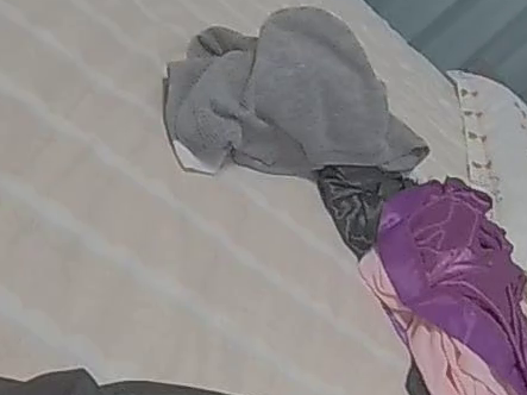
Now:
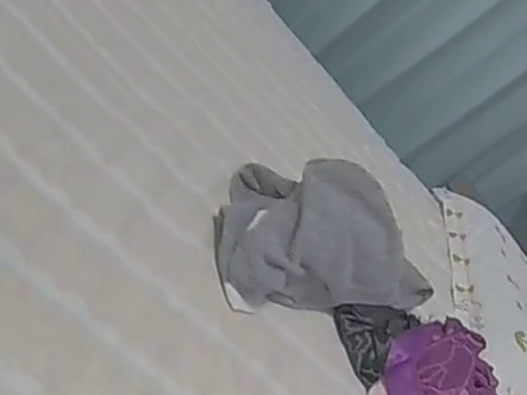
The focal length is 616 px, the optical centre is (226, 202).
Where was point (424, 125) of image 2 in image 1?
[430, 8]
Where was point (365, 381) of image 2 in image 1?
[356, 248]
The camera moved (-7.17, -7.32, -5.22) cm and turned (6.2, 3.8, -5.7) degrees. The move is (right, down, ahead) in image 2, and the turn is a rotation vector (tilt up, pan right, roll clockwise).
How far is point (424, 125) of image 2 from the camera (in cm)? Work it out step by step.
In image 1: (430, 8)
Lens distortion: too large to triangulate
Depth ~ 172.6 cm
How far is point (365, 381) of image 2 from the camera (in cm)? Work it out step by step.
In image 1: (356, 248)
Lens distortion: too large to triangulate
Depth ~ 64.6 cm
